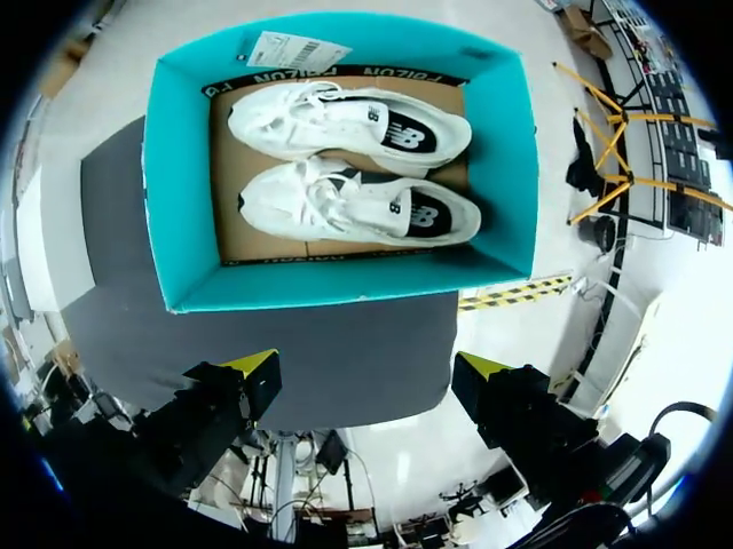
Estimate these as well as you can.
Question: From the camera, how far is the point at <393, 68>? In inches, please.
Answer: 9.7 inches

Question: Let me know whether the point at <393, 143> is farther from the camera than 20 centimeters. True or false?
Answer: true

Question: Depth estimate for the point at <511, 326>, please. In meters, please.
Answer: 1.478 meters

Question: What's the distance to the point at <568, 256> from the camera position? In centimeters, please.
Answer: 139.7 centimeters

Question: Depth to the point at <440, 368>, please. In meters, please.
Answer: 0.461 meters

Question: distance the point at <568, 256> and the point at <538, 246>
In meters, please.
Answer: 0.424 meters

